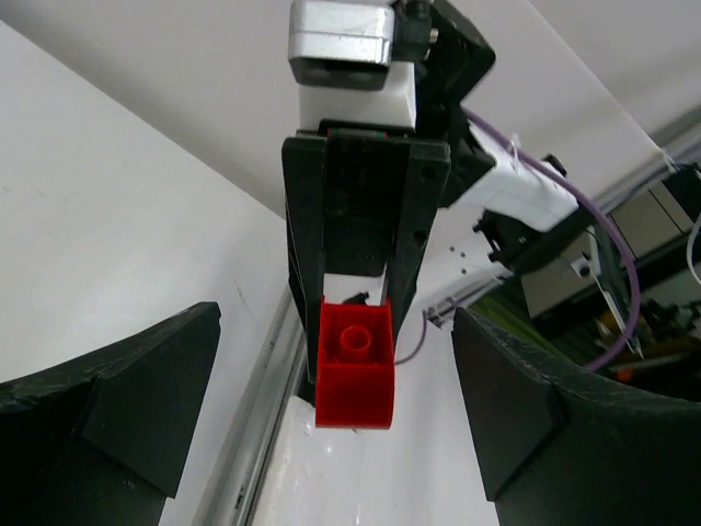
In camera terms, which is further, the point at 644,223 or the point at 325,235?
the point at 644,223

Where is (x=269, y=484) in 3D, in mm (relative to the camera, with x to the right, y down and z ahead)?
(-102, 277, 543)

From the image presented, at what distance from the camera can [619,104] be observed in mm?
676

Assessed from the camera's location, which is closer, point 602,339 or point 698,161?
point 698,161

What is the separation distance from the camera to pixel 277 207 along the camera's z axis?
89.6 centimetres

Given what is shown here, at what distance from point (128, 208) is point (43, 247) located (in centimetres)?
14.1

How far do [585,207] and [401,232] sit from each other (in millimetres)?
340

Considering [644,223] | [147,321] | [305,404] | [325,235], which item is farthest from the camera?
[644,223]

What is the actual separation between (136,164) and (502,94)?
24.12 inches

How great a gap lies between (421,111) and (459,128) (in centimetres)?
4.5

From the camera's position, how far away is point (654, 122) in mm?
688

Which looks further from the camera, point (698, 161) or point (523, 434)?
point (698, 161)

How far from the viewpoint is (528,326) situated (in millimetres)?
3500

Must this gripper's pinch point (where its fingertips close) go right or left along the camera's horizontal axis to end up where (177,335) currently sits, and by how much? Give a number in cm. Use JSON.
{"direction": "left", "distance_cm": 4.1}

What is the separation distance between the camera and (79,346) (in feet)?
1.638

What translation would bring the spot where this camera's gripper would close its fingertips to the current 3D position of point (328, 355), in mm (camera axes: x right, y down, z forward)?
(-4, 23, 45)

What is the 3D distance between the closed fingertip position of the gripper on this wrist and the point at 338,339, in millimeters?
50

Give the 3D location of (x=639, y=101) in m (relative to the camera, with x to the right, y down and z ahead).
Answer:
(0.456, -0.261, 0.672)

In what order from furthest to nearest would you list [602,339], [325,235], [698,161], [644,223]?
1. [602,339]
2. [644,223]
3. [698,161]
4. [325,235]

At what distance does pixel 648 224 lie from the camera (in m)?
3.232

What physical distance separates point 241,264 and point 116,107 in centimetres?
36.2

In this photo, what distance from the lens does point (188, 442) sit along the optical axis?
0.127 meters

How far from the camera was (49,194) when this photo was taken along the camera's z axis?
1.916 ft

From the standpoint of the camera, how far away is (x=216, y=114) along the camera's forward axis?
0.805 meters

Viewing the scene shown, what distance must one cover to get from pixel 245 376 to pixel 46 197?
1.200 ft

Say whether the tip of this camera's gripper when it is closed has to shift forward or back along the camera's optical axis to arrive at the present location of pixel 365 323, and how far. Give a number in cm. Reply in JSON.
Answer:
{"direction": "forward", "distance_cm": 5.0}

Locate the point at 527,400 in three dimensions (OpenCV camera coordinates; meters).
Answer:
(0.036, 0.027, 0.086)
